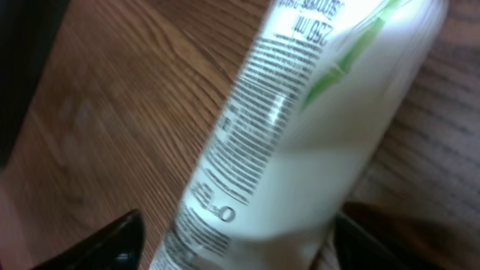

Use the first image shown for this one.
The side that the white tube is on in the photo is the right.
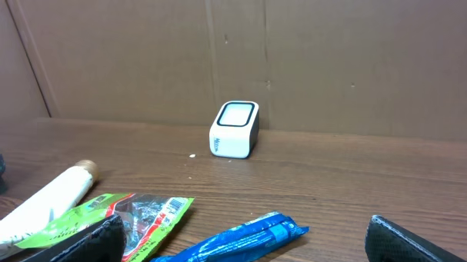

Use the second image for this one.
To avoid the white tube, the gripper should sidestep right.
